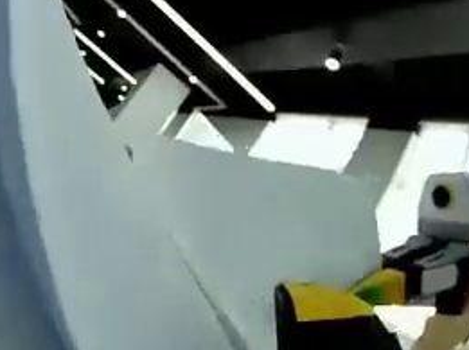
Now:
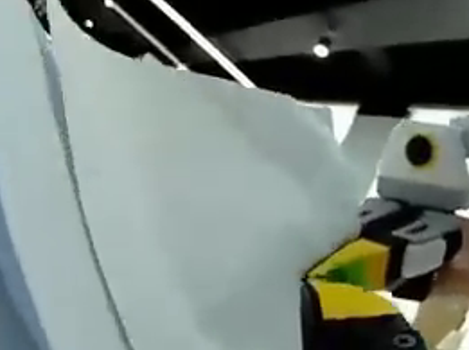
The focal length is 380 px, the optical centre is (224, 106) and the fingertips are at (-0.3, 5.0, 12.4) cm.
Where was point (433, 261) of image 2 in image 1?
[447, 281]
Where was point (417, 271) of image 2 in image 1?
[433, 291]
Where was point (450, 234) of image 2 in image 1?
[464, 259]
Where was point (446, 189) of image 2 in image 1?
[465, 224]
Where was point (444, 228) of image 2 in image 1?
[459, 255]
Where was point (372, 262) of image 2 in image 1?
[392, 286]
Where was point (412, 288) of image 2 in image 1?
[448, 305]
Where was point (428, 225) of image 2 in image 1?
[445, 253]
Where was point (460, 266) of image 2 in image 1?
out of view
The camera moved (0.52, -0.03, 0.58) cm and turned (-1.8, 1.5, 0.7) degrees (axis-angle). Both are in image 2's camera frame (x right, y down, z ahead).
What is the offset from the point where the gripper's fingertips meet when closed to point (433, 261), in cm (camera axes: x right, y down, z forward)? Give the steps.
Match in image 1: (447, 281)
Lens distortion: too large to triangulate
Depth ~ 20.4 cm
Right of the camera ~ 13.6 cm
Down from the camera ~ 10.1 cm
From the fingertips = (right, down, depth) - fingertips = (13.6, 10.1, 20.4) - (-0.3, 5.0, 12.4) = (13.9, 5.1, 8.0) cm
Is that point where the fingertips would close? no
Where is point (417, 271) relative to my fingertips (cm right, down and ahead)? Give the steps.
Match in image 1: (433, 291)
Lens distortion: too large to triangulate
Depth ~ 20.1 cm
Right of the camera ~ 12.2 cm
Down from the camera ~ 10.5 cm
From the fingertips = (right, down, depth) - fingertips = (12.2, 10.5, 20.1) - (-0.3, 5.0, 12.4) = (12.5, 5.5, 7.7) cm
Is that point where the fingertips would close? no
